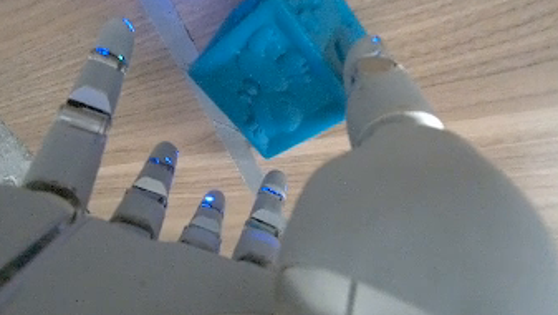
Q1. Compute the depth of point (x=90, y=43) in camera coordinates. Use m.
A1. about 0.231 meters

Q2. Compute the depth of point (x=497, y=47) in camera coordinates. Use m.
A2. about 0.169 meters

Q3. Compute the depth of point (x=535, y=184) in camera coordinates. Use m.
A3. about 0.211 meters

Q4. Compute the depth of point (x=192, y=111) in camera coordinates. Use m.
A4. about 0.245 meters

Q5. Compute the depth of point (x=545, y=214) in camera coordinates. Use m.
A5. about 0.223 meters

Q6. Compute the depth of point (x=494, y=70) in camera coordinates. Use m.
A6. about 0.176 meters

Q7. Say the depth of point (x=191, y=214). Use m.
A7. about 0.332 meters

